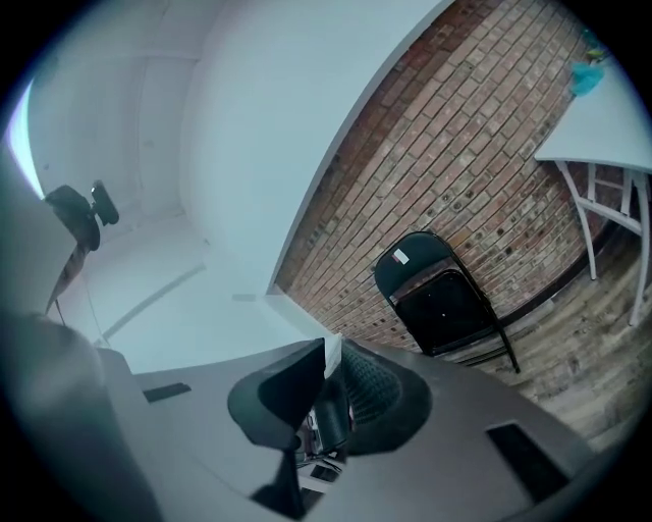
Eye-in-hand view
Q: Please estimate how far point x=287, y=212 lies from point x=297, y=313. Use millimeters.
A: 977 mm
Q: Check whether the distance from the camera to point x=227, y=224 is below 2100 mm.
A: Yes
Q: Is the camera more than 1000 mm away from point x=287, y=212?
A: No
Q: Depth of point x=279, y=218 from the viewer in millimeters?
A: 829 mm
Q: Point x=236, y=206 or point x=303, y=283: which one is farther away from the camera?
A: Point x=303, y=283
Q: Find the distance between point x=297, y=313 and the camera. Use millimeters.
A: 1405 mm
